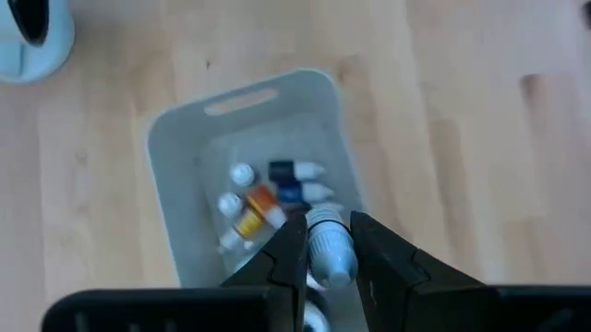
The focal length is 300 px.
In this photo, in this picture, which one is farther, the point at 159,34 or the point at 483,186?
the point at 159,34

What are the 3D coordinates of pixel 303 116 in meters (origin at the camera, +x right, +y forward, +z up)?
(0.005, 0.272, 0.048)

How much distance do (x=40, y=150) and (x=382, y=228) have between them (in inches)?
13.27

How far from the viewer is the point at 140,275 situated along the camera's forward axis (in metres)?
0.269

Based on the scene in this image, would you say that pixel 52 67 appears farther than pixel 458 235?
Yes

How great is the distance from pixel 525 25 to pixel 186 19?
0.324 metres

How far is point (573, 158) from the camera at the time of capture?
26.3 cm

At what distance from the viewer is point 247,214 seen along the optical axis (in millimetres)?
258

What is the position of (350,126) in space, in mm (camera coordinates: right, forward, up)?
(48, 275, 39)

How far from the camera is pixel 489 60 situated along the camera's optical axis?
10.83 inches

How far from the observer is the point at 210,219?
264mm

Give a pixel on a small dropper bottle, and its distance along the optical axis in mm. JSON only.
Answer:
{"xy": [329, 248], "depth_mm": 82}

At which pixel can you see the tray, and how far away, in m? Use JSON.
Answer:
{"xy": [175, 175], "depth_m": 0.236}

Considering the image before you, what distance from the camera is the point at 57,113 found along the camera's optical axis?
287 millimetres

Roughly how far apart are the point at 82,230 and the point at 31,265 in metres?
0.056

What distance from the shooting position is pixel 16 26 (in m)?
0.219

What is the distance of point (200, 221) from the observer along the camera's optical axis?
246 millimetres

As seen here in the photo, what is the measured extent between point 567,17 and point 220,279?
15.51 inches
